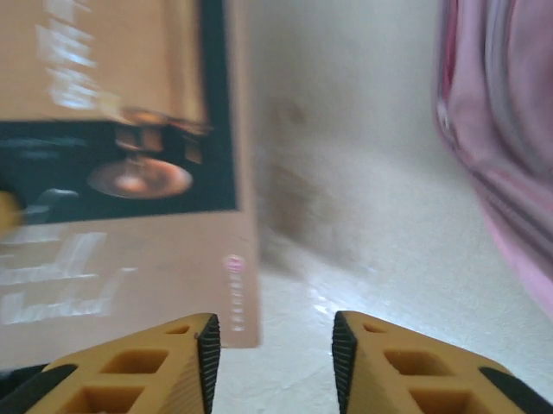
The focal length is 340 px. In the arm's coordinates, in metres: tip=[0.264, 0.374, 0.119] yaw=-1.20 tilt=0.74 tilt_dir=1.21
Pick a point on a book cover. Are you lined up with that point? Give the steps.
Book cover: pixel (121, 172)
Where the gripper would land if lowered straight down: (390, 273)
Error right in the image ≈ -0.074 m
Error up in the image ≈ 0.049 m
Image right, in the arm's axes = (cos(yaw), sin(yaw)) = (cos(-1.20), sin(-1.20)) = (0.362, -0.932)
Image up, in the arm's axes = (-sin(yaw), cos(yaw)) = (0.932, 0.362)
Move = error right * image right + error up * image up = -0.074 * (0.362, -0.932) + 0.049 * (0.932, 0.362) = (0.019, 0.087) m
New position = tip + move = (0.264, 0.374) + (0.019, 0.087) = (0.283, 0.461) m
Distance to move = sqrt(0.019^2 + 0.087^2) = 0.089 m
Lined up (within 0.02 m)? 0.089 >= 0.02, so no
